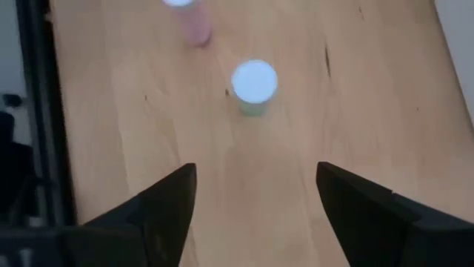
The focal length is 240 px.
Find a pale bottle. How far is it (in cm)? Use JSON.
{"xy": [253, 85], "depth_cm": 13.8}
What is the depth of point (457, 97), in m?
0.19
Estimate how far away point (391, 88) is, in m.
0.19
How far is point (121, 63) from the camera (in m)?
0.21
